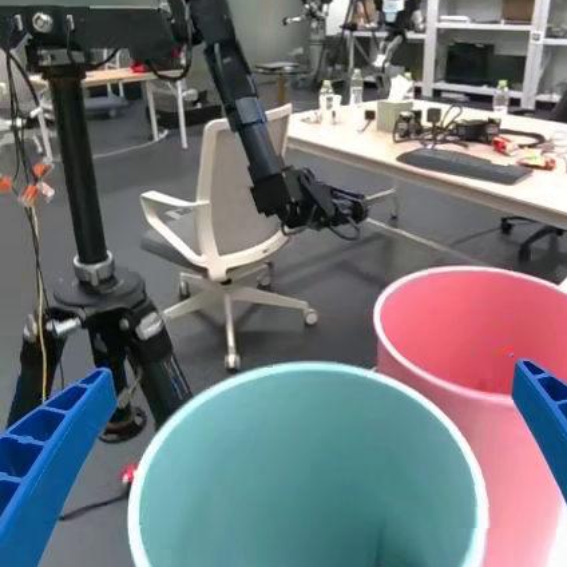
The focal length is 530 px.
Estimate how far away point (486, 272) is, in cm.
43.4
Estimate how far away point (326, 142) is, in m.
2.12
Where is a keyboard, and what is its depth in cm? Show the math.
Pixel: (447, 162)
Endpoints: (404, 153), (525, 176)
Size in pixels = √((525 - 404)² + (176 - 153)²) = 123 px
Actual size ≈ 42.4 cm
Distance from the camera = focal length · actual size / size in pixels = 530 · 42.4 / 123 = 182.7 cm
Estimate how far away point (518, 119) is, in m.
2.48
